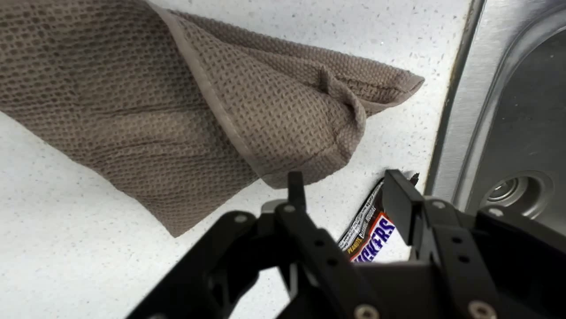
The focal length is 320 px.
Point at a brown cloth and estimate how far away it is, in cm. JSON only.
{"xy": [185, 101], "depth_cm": 21.9}
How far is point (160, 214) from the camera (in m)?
0.255
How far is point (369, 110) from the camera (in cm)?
22.9
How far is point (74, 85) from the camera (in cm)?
20.1
